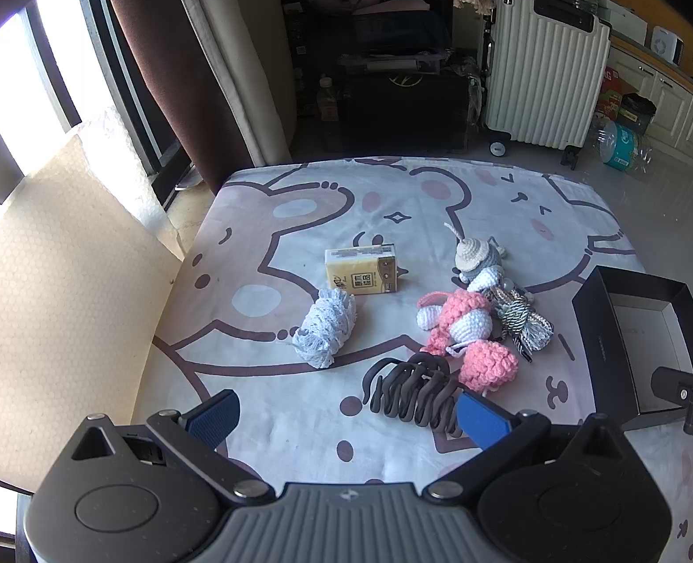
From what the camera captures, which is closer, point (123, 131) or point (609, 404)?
point (609, 404)

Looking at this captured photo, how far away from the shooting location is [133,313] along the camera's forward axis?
13.93 inches

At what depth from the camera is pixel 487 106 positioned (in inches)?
30.46

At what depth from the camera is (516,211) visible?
0.454 metres

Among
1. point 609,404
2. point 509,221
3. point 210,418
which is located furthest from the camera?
point 509,221

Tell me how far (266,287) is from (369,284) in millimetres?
128

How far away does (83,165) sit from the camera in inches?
11.12

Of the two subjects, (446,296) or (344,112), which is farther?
(344,112)

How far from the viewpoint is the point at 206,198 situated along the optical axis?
0.636 meters

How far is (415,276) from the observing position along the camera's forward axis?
382 mm

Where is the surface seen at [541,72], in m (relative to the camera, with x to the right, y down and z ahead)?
(0.516, -0.581, 0.640)

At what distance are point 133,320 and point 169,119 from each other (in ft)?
1.020

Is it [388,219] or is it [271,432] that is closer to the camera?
[271,432]

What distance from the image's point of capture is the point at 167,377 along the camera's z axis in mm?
335

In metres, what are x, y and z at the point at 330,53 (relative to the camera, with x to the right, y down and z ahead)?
(-0.046, -0.666, 0.789)

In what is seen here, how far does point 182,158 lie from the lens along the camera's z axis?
57.6cm

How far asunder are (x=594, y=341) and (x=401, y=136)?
69.8 cm

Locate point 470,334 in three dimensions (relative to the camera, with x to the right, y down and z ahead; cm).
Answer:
(11.5, 4.8, 28.8)

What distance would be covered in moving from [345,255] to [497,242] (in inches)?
8.56

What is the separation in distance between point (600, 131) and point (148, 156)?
1.350 meters

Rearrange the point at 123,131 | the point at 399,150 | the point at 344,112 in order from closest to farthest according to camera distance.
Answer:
the point at 123,131
the point at 344,112
the point at 399,150

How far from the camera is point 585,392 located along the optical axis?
0.271 metres

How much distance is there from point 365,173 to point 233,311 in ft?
0.977
